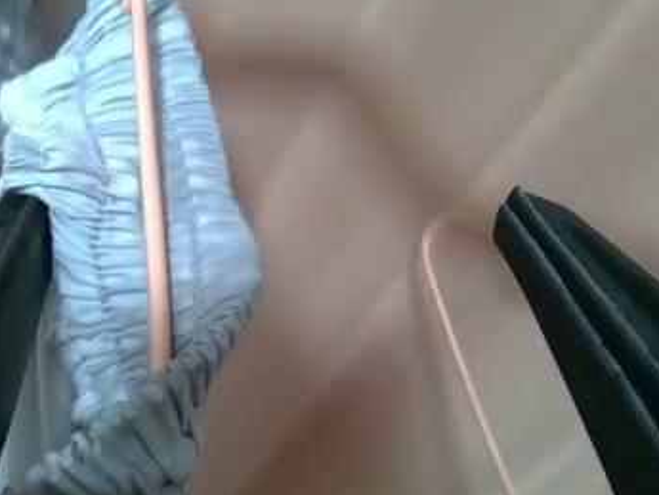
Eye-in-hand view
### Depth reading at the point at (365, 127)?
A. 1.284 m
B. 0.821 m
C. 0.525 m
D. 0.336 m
D

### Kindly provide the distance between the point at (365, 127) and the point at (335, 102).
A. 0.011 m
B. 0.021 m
B

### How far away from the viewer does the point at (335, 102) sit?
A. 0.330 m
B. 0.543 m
A

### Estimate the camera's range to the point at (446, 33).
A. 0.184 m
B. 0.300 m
B

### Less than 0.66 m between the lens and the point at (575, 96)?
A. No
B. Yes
B

